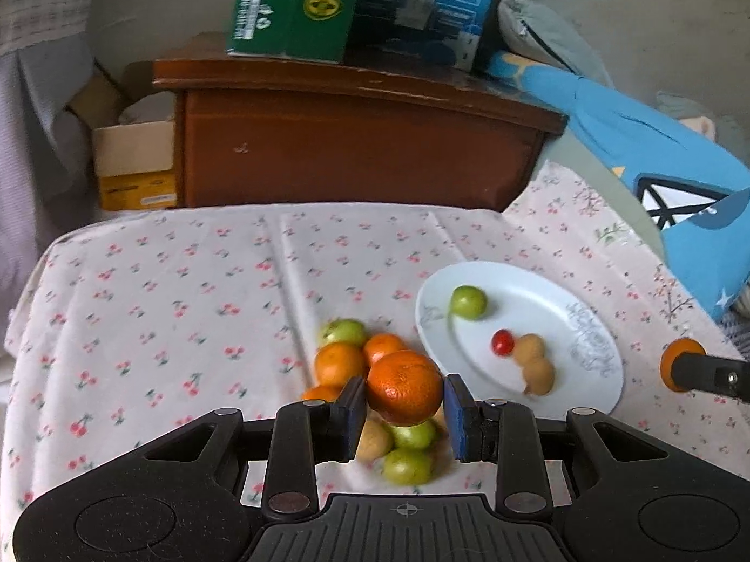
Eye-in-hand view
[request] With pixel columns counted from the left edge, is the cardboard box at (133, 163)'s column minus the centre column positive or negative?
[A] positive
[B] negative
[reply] [B] negative
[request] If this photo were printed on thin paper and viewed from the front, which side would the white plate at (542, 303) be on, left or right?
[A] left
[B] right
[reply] [B] right
